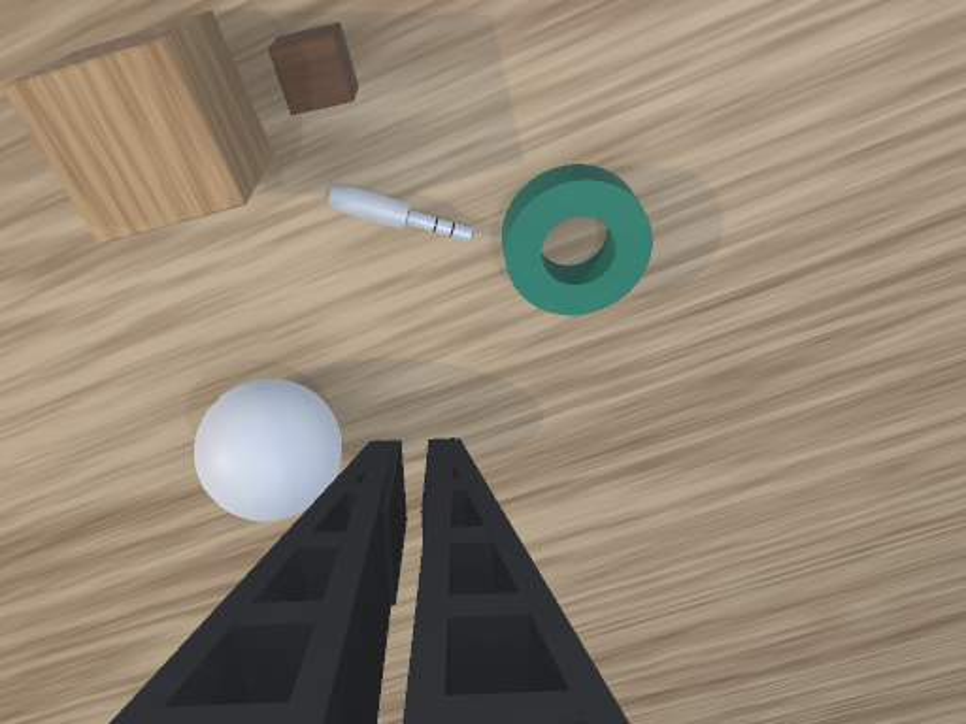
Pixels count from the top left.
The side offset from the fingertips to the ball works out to 7.6 cm to the left.
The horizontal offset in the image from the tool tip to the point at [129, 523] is 18.4 cm to the left.
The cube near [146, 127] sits 16.8 cm from the gripper's fingertips.
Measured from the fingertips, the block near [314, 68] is 18.0 cm away.
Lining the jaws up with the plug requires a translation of 2.0 cm to the left and 2.1 cm up.
